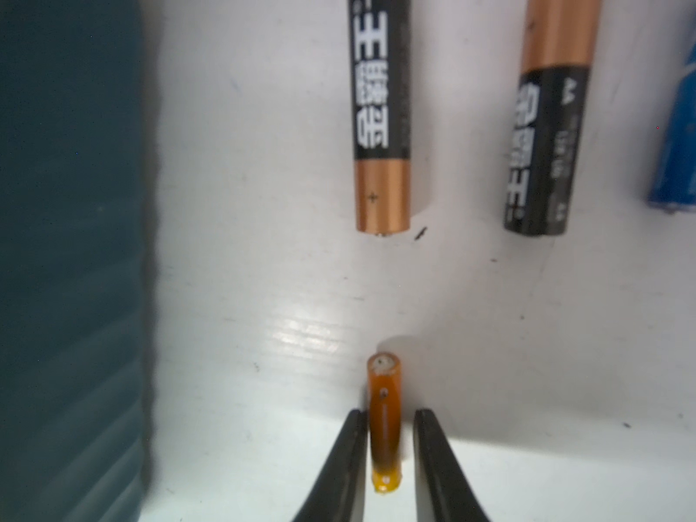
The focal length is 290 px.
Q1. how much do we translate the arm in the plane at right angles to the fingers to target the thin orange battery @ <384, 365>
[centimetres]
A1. 0.0 cm to the left, 2.1 cm up

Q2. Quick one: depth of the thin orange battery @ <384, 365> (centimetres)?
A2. approx. 9.0 cm

